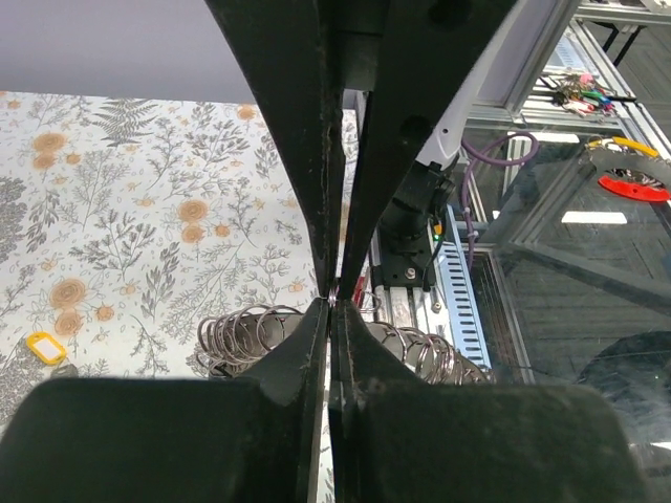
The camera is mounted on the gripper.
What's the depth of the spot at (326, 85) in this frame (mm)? 88 mm
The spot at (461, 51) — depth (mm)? 76 mm
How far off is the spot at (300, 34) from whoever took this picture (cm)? 7.5 cm
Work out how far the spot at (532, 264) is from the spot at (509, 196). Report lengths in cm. 12.8 cm
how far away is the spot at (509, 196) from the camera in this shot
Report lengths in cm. 64.0 cm
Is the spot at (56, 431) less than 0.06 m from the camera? yes
